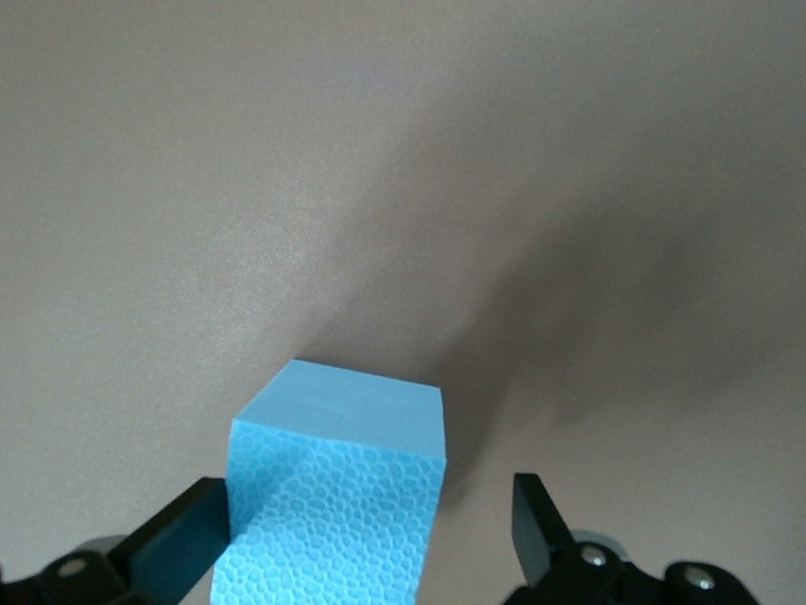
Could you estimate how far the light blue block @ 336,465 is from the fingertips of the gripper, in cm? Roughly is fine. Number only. 3
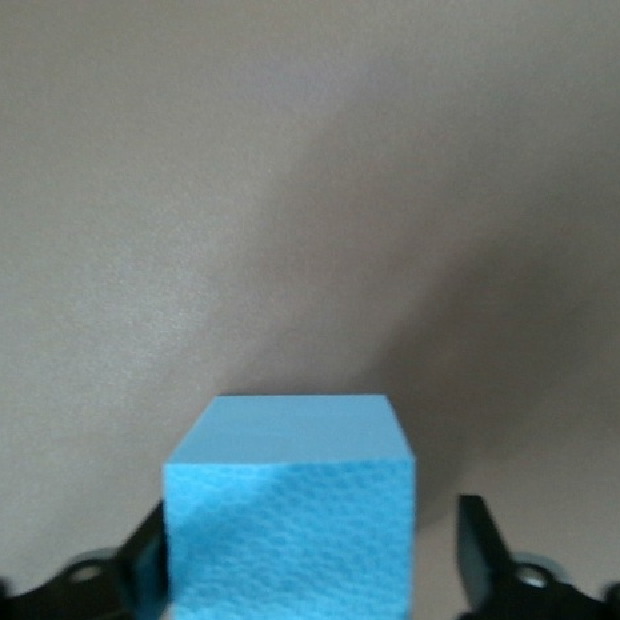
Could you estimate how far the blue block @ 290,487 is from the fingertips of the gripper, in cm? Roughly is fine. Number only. 5
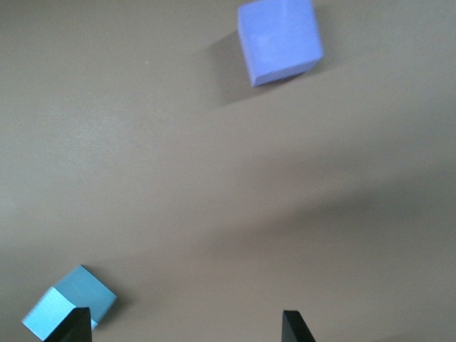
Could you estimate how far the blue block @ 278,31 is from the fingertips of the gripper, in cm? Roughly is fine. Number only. 24
